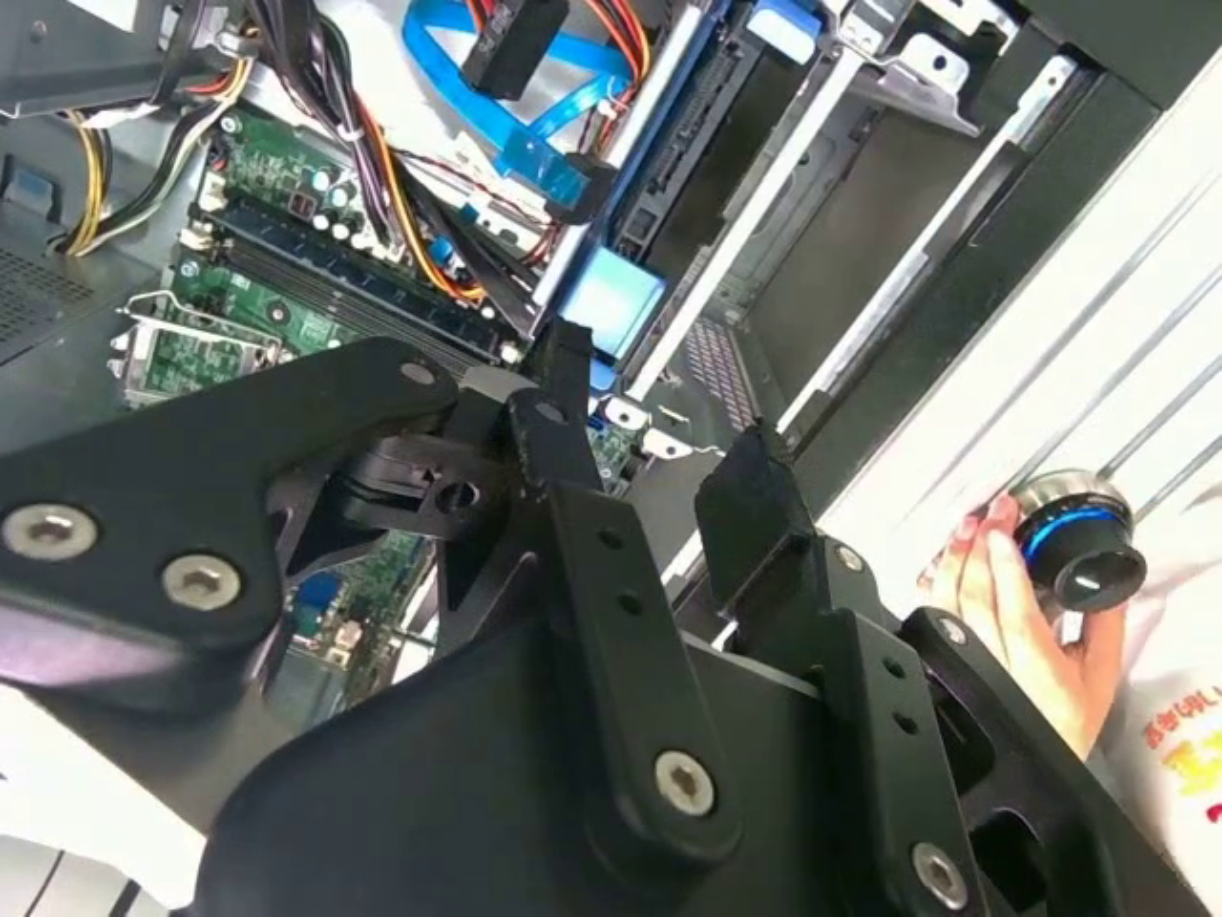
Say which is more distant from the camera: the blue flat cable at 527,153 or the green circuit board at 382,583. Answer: The green circuit board.
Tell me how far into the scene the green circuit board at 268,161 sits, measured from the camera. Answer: Around 12.9 inches.
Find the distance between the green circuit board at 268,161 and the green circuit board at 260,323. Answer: Around 3.1 inches.
